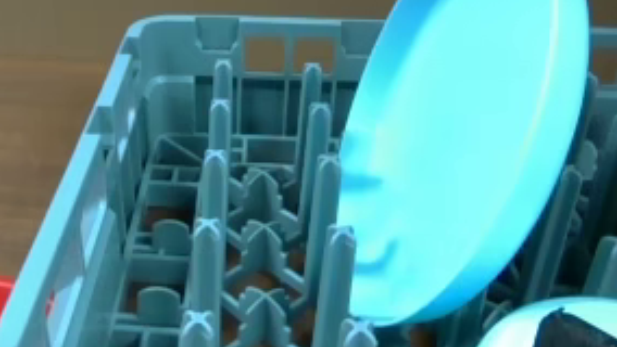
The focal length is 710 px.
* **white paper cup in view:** NO
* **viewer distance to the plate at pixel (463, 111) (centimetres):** 34
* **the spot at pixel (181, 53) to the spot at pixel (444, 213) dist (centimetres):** 22
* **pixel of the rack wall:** (72, 220)
